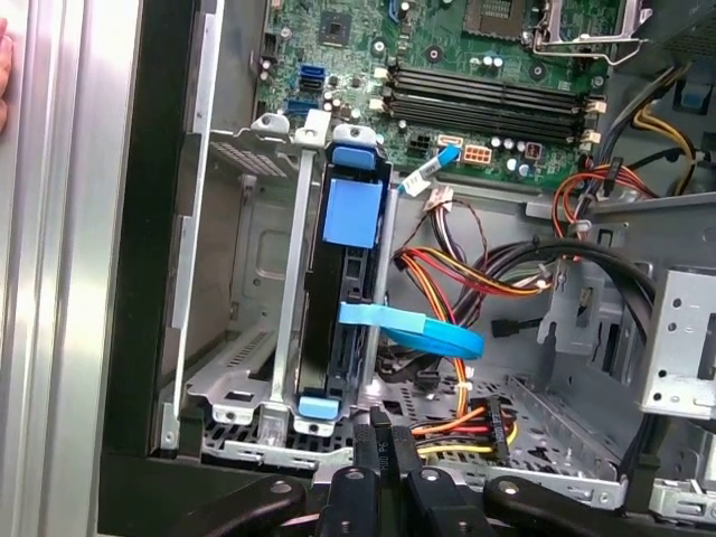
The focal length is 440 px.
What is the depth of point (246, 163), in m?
0.271
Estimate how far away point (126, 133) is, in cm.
33.2
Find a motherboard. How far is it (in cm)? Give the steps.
Location: (439, 73)
Opposite edges: (260, 71), (602, 99)
Size in the image = sqrt((602 - 260)^2 + (99 - 71)^2) = 343 px
Physical size: about 23.6 cm
Distance = focal length * physical size / size in the image = 440 * 23.6 / 343 = 30.3 cm
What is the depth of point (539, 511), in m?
0.097
